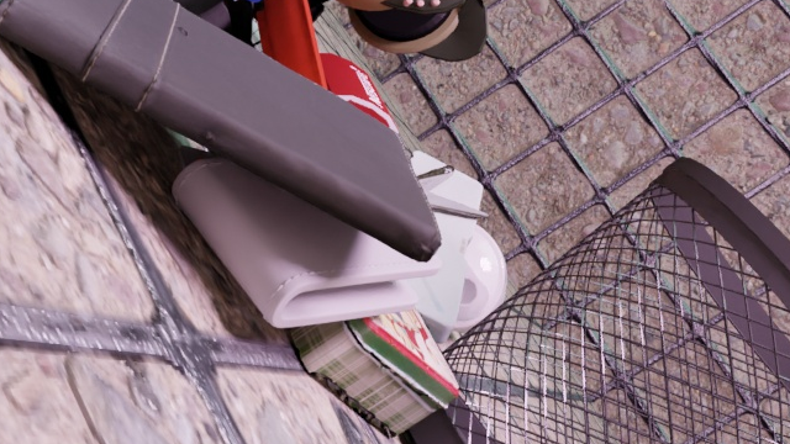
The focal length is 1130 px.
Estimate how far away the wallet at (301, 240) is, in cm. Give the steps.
Opposite edges: (173, 191), (413, 307)
True size ≈ 13.1 cm
Size in the image = √((413 - 173)² + (307 - 191)²) = 267 px
Depth = focal length × true size / size in the image = 1130 × 13.1 / 267 = 55.4 cm
